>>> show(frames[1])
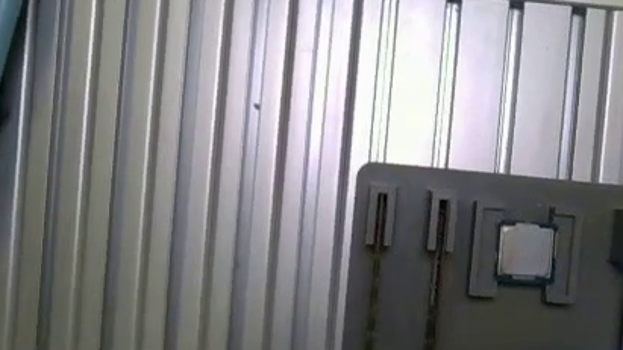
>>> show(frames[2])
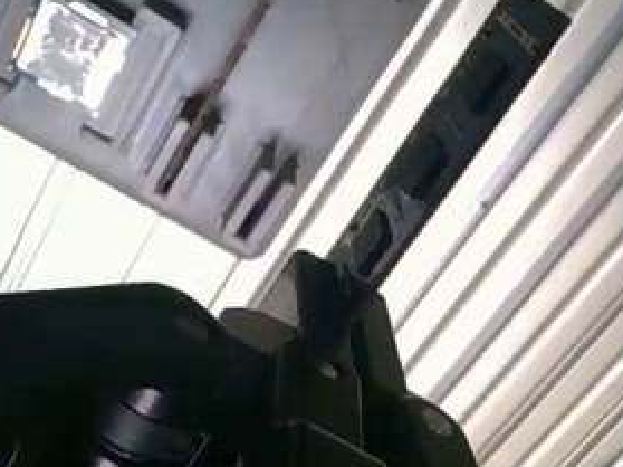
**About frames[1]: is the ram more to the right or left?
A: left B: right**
B: right

